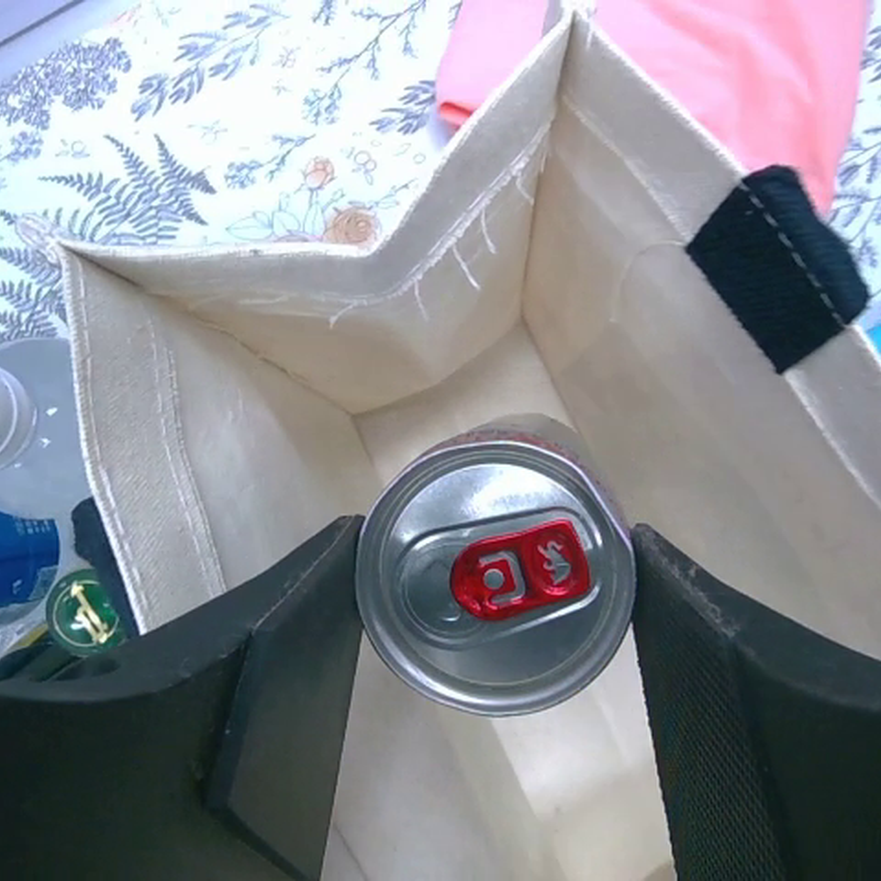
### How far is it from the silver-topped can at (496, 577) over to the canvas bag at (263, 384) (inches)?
4.9 in

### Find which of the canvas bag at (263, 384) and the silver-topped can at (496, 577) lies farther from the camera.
the canvas bag

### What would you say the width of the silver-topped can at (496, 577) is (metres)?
0.051 m

